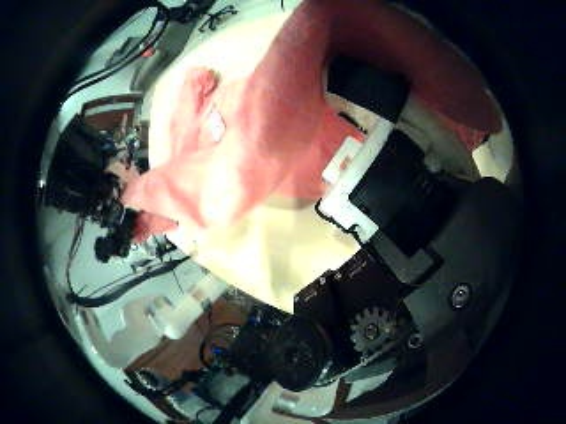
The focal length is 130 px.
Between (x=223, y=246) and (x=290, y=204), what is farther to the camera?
(x=223, y=246)

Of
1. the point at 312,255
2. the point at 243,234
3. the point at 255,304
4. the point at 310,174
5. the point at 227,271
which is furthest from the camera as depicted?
the point at 255,304

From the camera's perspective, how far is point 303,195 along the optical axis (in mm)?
206

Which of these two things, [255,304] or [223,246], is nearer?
[223,246]

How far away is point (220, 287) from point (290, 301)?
27.7cm

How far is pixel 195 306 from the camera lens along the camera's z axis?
1.049ft

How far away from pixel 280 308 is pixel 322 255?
247 millimetres

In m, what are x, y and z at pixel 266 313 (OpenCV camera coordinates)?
(-0.047, 0.400, 0.421)

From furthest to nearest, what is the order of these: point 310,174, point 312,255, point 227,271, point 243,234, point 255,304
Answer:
point 255,304 → point 227,271 → point 243,234 → point 312,255 → point 310,174

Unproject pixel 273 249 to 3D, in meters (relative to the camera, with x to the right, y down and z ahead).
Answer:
(-0.011, 0.086, 0.267)

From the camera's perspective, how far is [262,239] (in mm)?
270

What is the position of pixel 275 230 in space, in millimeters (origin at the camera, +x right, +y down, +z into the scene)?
(-6, 42, 250)

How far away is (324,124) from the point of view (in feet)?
0.510

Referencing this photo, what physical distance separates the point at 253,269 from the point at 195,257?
0.302 metres

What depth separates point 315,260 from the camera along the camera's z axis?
0.233 metres

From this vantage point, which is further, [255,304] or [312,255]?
[255,304]

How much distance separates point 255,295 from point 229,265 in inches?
4.90

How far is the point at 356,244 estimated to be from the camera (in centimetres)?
19.2

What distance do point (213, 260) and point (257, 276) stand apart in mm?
178

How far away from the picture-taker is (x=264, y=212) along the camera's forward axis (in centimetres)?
24.7

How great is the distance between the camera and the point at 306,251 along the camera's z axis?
23.5 centimetres

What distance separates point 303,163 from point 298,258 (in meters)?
0.175

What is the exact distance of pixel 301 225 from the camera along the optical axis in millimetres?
223
